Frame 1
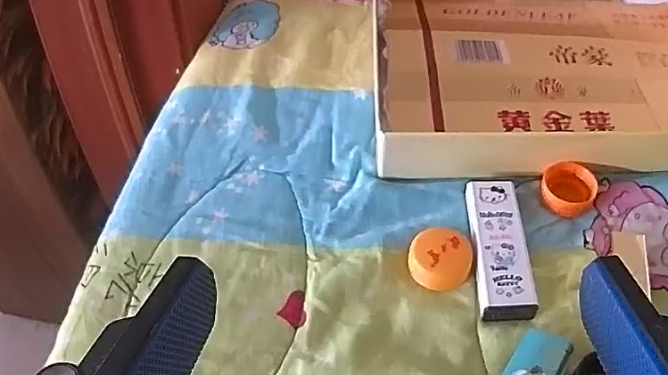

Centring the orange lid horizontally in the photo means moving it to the left.
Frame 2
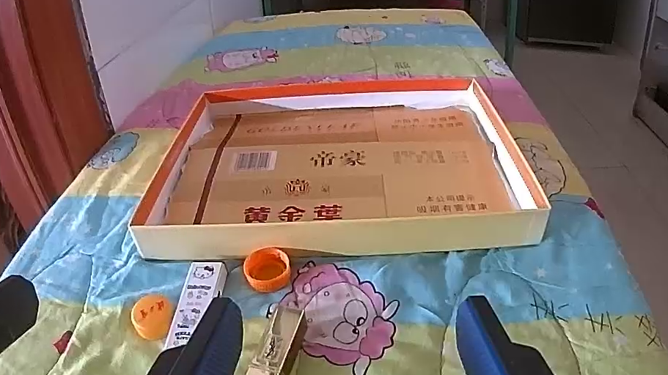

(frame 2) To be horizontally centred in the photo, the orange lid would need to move right.
